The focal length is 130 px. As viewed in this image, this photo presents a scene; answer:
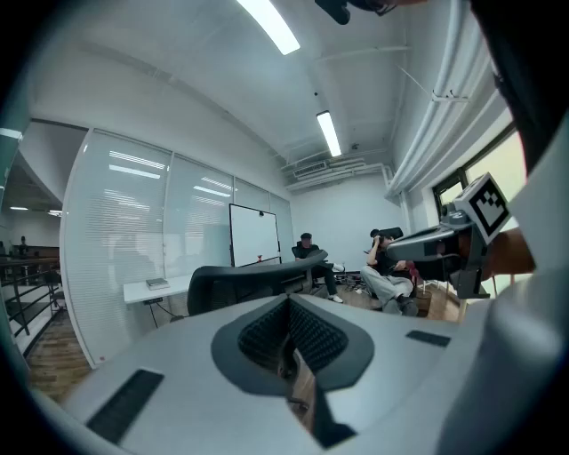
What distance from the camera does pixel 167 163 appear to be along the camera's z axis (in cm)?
125.8

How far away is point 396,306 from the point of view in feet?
2.50

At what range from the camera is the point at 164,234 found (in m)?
1.22

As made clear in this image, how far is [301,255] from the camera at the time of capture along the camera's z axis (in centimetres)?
252.3
